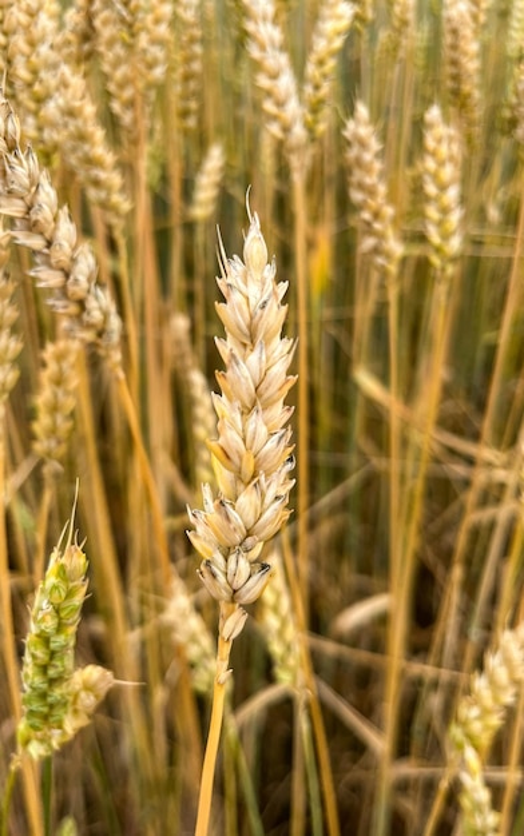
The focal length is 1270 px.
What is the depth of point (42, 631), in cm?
32.7
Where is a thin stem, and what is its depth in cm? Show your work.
Location: (301, 369)
Opposite edges: (301, 172), (305, 621)
Apparent span = sqrt((305 - 301)^2 + (621 - 172)^2) = 449 px
True span ≈ 17.8 cm
Depth = focal length * true span / apparent span = 1270 * 17.8 / 449 = 50.3 cm
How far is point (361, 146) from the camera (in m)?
0.482
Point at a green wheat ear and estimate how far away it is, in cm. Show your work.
Location: (55, 657)
Opposite edges: (50, 753), (74, 510)
Apparent span = sqrt((74 - 50)^2 + (753 - 510)^2) = 244 px
True span ≈ 6.5 cm
Depth = focal length * true span / apparent span = 1270 * 6.5 / 244 = 33.8 cm
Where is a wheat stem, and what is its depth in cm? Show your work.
Location: (214, 721)
Opposite edges: (201, 833), (230, 601)
Apparent span = sqrt((230 - 201)^2 + (833 - 601)^2) = 234 px
True span ≈ 5.6 cm
Depth = focal length * true span / apparent span = 1270 * 5.6 / 234 = 30.4 cm
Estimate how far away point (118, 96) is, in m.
0.493
